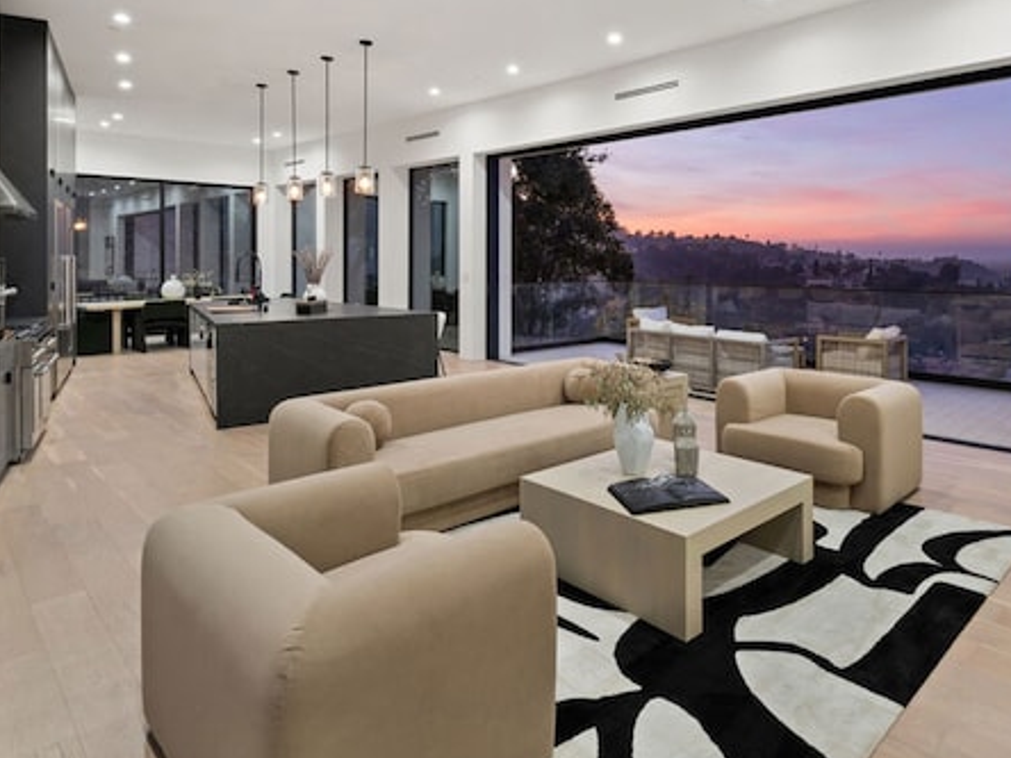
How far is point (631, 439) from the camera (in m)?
3.11
